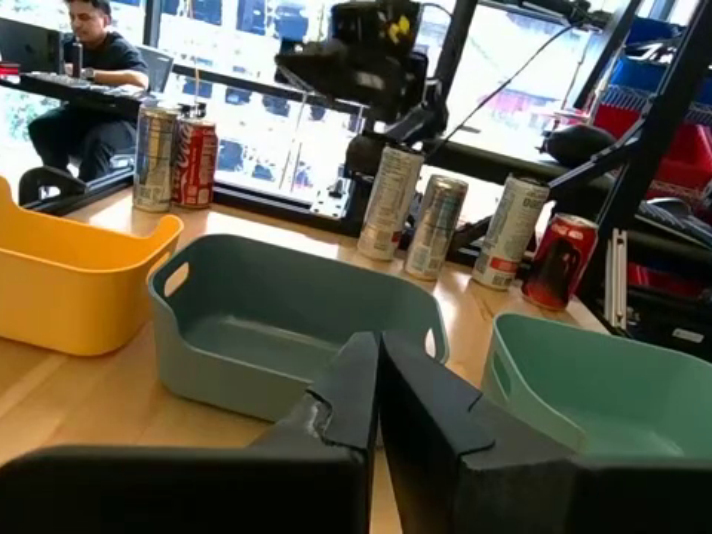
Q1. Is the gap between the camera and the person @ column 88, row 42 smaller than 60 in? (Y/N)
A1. N

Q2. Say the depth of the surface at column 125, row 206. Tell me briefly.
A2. About 25.3 in.

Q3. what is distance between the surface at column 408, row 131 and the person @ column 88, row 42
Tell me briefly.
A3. Approximately 104.7 in.

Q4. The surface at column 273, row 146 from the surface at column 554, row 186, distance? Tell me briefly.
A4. About 113.2 in apart.

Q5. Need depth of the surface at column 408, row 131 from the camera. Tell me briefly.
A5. Its depth is about 28.7 in.

